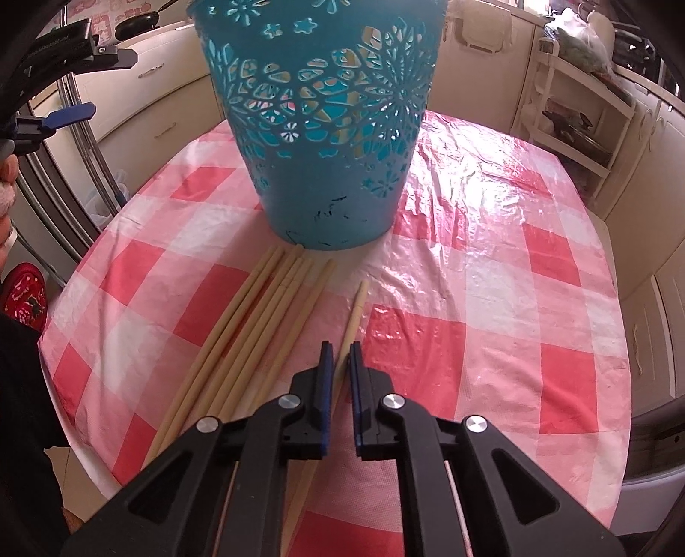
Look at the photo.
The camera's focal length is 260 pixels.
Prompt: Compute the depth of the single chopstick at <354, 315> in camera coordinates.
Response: 14.2cm.

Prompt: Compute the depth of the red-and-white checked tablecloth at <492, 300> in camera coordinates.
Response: 14.4cm.

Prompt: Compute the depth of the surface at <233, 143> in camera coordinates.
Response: 26.3cm.

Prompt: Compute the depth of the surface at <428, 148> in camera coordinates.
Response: 24.4cm.

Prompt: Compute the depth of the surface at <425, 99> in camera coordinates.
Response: 10.4cm.

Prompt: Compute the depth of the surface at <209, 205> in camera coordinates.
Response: 20.1cm.

